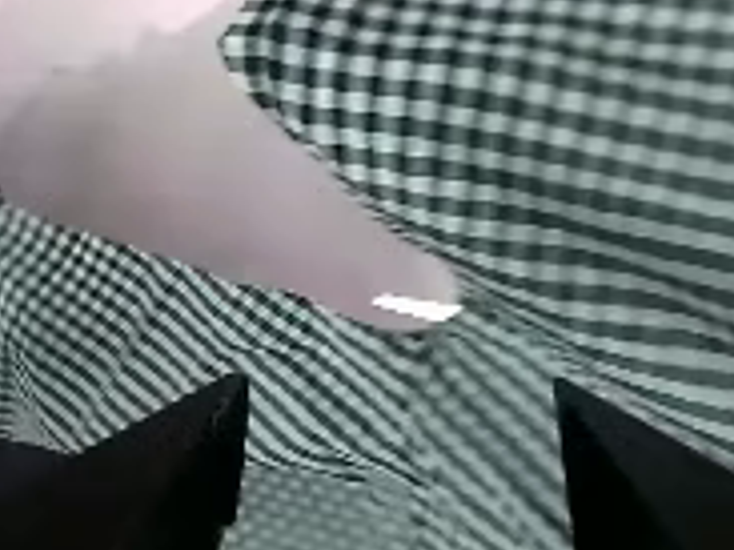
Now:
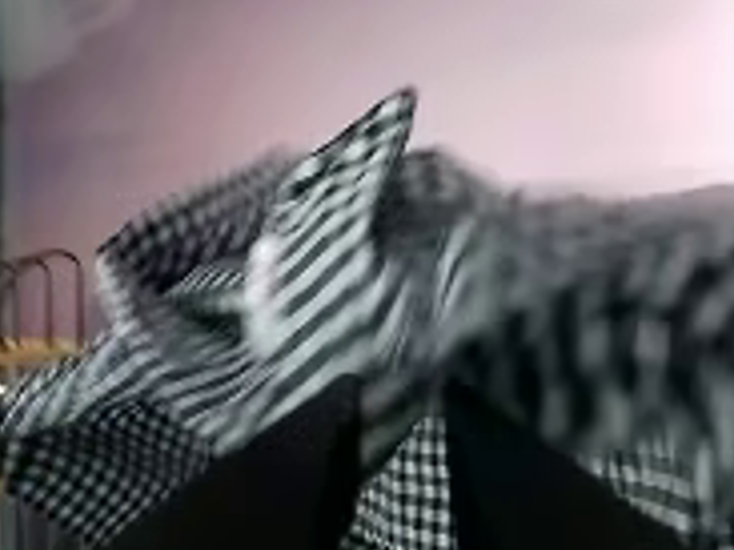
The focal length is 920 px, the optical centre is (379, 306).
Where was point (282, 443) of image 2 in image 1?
on the gripper
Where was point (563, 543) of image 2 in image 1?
on the gripper
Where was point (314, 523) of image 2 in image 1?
on the gripper
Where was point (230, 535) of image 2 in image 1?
on the gripper
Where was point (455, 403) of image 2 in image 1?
on the gripper
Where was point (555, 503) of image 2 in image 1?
on the gripper
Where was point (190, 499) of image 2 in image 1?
on the gripper
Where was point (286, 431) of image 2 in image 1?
on the gripper
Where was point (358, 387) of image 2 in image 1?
on the gripper
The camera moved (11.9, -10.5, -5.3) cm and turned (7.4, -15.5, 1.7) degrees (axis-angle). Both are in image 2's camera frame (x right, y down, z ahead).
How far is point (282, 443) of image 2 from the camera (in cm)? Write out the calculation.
Match in image 1: it moves with the camera, so can't triangulate
Depth ≈ 11.8 cm
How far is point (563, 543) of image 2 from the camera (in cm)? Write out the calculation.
Match in image 1: it moves with the camera, so can't triangulate
Depth ≈ 9.6 cm
